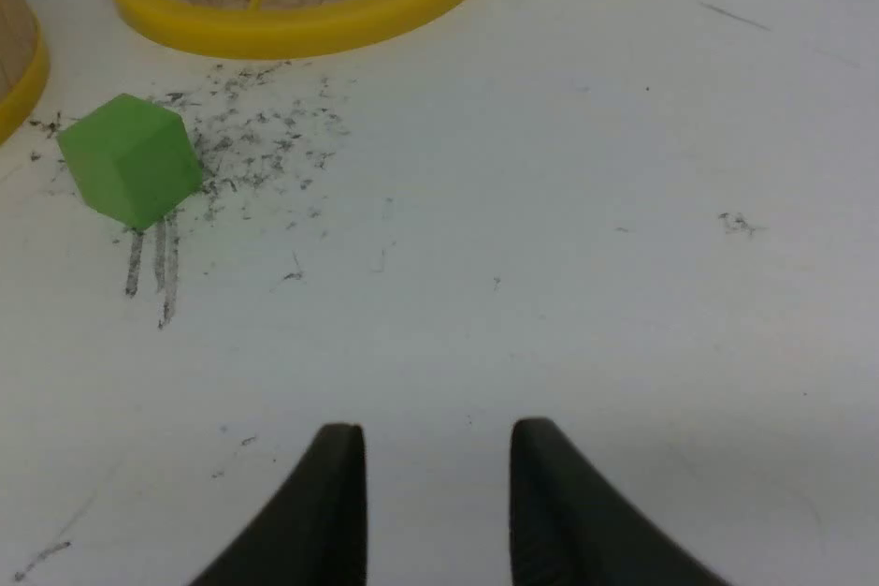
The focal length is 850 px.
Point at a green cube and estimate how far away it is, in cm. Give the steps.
Pixel: (125, 148)
Edge pixels: (99, 107), (166, 212)
Span in pixels = √((166 − 99)² + (212 − 107)²) = 125 px
Physical span ≈ 4.3 cm
Distance from the camera = focal length × physical span / span in pixels = 850 × 4.3 / 125 = 29.2 cm
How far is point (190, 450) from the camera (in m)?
0.24
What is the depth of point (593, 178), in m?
0.30
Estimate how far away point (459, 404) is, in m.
0.24
